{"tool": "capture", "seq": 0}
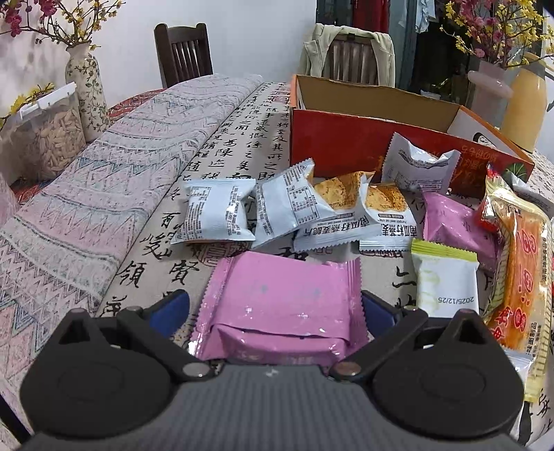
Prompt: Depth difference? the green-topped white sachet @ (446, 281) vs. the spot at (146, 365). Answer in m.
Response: 0.081

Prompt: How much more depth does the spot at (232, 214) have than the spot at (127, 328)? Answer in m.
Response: 0.109

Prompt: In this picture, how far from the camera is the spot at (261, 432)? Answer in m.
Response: 0.040

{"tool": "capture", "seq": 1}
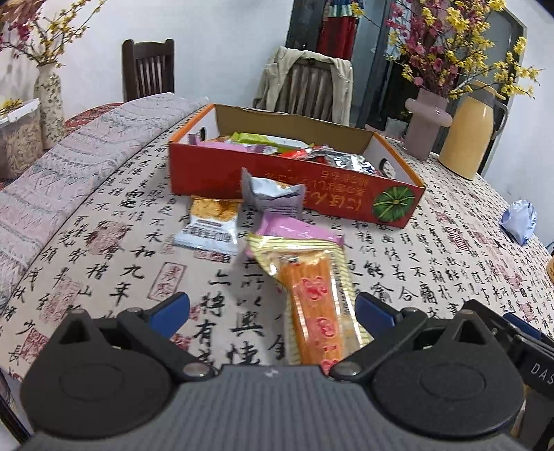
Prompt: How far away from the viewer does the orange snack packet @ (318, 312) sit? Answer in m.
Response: 0.184

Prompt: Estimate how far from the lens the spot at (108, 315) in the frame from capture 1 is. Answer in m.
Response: 0.174

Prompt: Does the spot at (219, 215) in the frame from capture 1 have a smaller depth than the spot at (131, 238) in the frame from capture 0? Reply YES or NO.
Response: NO

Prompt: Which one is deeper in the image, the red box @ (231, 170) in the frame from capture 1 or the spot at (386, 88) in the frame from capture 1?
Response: spot at (386, 88) in the frame from capture 1

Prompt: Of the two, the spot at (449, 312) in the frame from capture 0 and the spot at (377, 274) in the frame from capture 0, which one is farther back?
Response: spot at (377, 274) in the frame from capture 0

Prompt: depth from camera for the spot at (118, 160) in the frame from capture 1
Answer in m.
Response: 0.341

